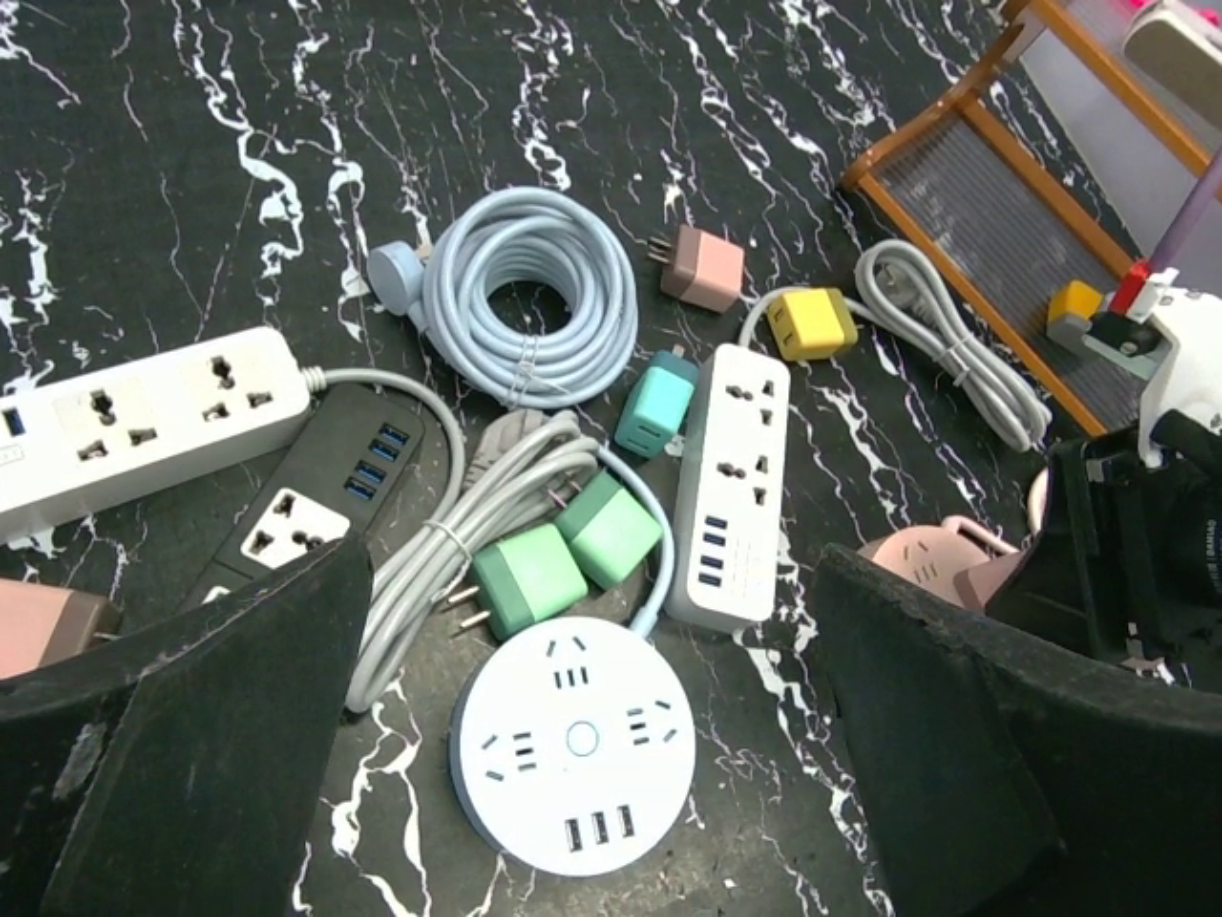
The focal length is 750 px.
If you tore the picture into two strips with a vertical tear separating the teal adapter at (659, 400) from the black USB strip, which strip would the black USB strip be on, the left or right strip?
left
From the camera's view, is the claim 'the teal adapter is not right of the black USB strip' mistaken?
yes
